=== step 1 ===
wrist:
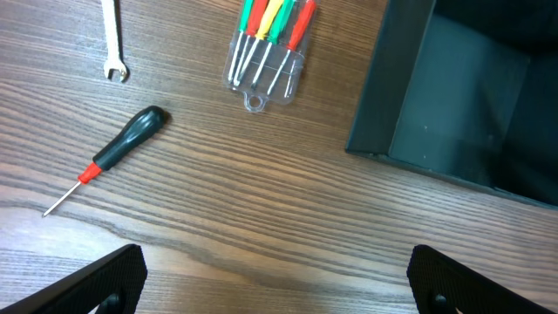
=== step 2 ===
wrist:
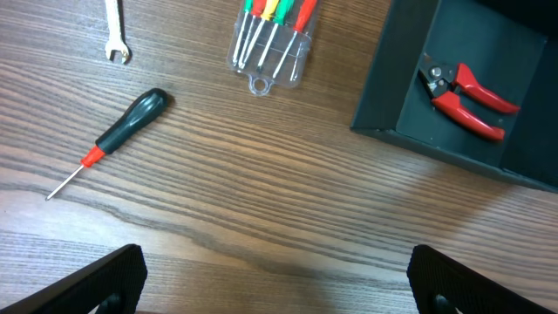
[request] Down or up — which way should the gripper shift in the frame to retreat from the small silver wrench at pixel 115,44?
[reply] Down
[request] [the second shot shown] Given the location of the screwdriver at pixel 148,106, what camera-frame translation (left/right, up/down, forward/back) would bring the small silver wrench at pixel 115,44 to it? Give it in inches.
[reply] 1.2 in right, 2.2 in down, 0.1 in back
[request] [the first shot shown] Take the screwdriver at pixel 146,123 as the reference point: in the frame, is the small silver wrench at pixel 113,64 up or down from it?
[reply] Up
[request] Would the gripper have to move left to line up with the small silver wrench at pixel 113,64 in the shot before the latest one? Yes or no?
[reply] Yes
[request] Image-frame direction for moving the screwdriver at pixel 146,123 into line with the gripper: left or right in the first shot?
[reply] Right
